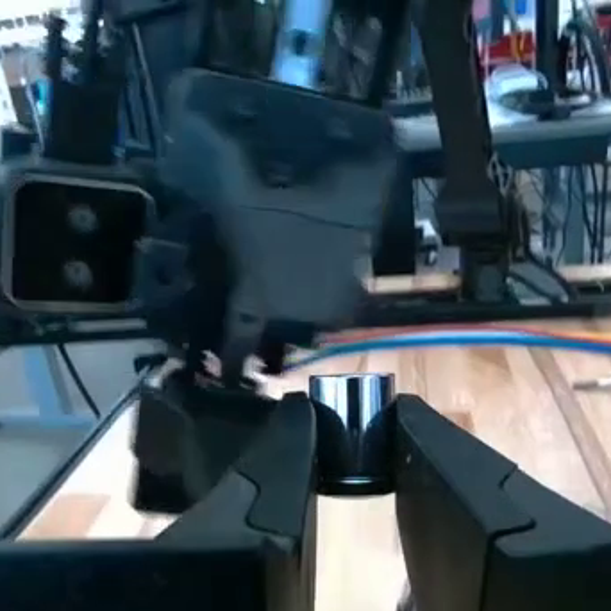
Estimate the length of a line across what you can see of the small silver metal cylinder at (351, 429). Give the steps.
Actual size ≈ 2.1 cm
Opposite edges: (351, 376), (351, 495)
Apparent size = 495 − 376 = 119 px
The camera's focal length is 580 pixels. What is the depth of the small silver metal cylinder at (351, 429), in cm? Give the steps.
Depth = focal length × actual size ÷ apparent size = 580 × 2.1 ÷ 119 = 10.2 cm
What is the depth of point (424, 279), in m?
0.77
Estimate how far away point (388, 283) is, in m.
0.78
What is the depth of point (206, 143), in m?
0.15
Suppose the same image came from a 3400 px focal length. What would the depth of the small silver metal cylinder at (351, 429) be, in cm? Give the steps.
Depth = focal length × actual size ÷ apparent size = 3400 × 2.1 ÷ 119 = 60.0 cm
